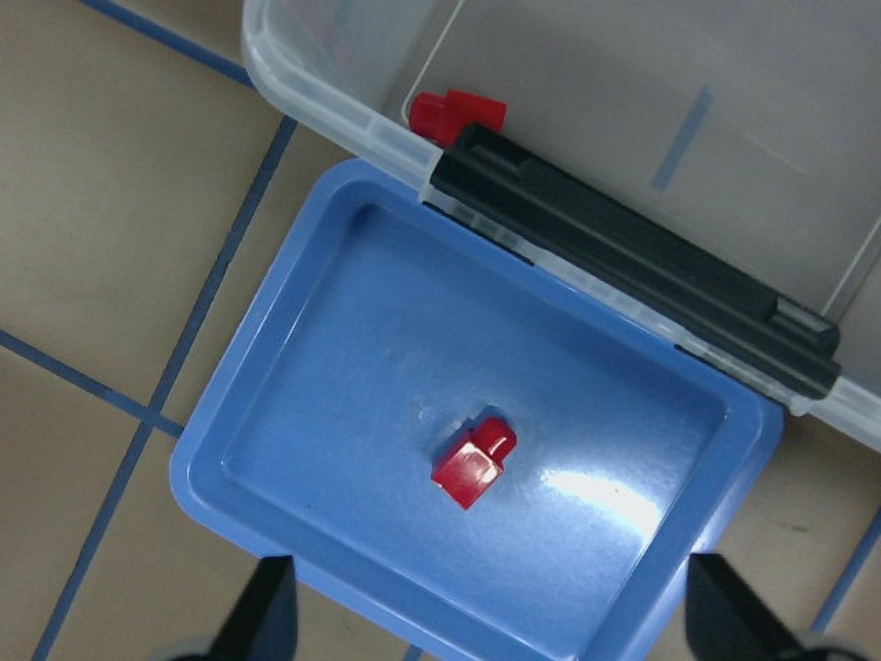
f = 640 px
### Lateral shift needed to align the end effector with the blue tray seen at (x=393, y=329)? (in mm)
left: 47 millimeters

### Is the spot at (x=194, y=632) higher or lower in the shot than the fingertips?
lower

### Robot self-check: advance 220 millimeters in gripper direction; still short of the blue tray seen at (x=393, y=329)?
yes

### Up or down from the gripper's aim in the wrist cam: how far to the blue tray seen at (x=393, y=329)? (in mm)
up: 31 millimeters

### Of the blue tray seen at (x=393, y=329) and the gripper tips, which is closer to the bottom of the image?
the gripper tips

